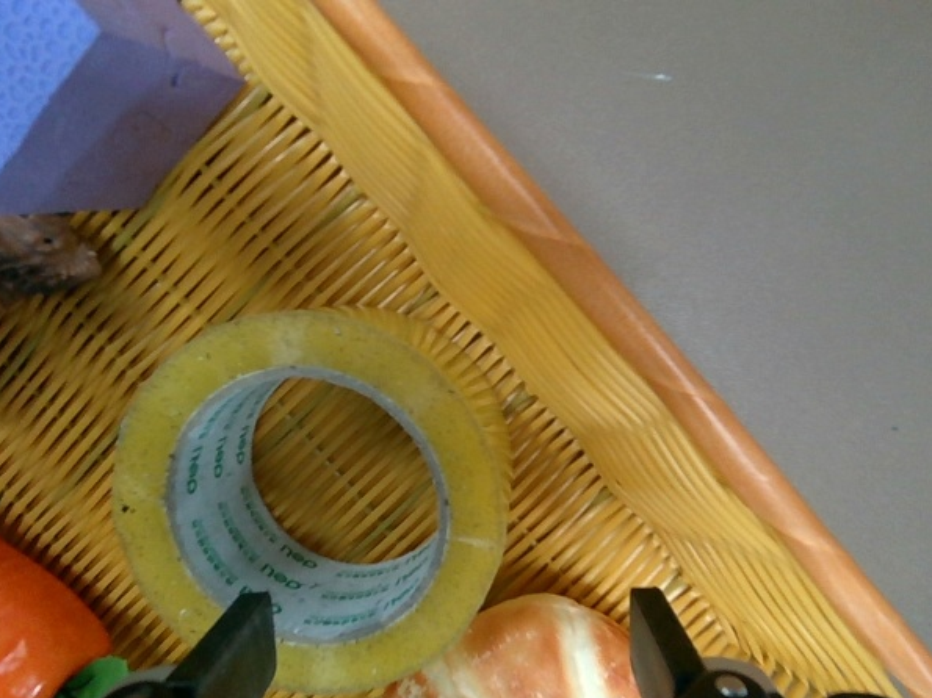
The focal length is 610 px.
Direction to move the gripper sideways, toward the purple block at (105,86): left.
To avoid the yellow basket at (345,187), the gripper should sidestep right.
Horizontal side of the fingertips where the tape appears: left
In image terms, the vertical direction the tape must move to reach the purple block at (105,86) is up.
